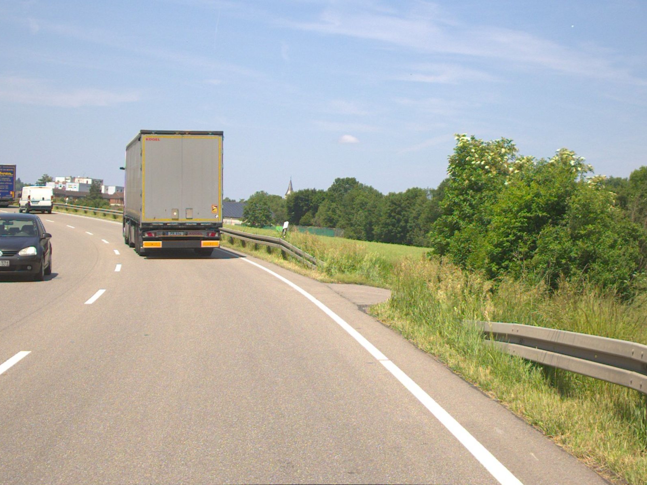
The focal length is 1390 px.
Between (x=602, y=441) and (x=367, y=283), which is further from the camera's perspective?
(x=367, y=283)

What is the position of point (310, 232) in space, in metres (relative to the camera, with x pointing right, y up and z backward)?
(-0.36, 0.29, -38.93)

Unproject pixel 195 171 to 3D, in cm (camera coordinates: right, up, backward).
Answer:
(-387, 214, -4202)

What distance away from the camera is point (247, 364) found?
14.1 m

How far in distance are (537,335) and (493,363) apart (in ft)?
2.59

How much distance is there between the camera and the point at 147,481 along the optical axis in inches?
316

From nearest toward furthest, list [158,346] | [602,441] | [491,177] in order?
[602,441] < [158,346] < [491,177]

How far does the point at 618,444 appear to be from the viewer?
29.5 feet

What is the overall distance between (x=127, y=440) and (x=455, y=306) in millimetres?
7662

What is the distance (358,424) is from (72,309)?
12.2 meters

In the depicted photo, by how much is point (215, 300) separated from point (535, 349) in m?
12.1

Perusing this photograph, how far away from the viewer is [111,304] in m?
23.0

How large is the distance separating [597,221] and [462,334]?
1545cm

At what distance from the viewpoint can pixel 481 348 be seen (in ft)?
45.8

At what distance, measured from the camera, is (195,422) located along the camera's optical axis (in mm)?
10289

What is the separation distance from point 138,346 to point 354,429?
253 inches

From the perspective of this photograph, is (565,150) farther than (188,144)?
No

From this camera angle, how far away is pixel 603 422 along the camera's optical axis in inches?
377

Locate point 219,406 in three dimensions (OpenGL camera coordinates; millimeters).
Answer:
(-827, -1300, -11057)

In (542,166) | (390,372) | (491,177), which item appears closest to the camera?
(390,372)

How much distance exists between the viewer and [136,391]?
39.5ft

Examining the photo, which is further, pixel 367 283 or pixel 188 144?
pixel 188 144

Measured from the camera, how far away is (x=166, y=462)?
27.9 feet
